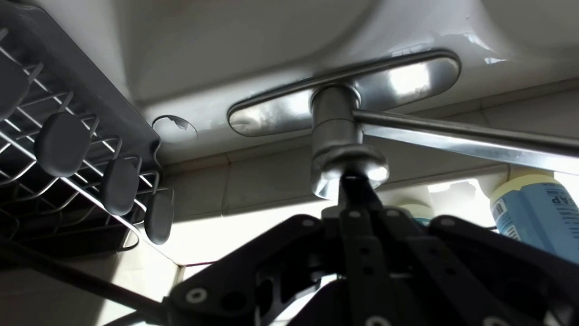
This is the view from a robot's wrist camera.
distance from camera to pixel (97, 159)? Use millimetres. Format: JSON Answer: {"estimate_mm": 353}
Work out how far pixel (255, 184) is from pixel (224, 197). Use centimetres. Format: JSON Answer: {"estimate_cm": 4.3}
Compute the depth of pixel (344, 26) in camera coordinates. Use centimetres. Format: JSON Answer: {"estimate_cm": 30.5}
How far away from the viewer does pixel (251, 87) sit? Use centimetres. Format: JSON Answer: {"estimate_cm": 35.5}
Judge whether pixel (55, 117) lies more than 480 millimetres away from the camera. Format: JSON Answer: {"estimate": false}
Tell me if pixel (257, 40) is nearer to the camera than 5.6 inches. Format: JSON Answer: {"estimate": false}
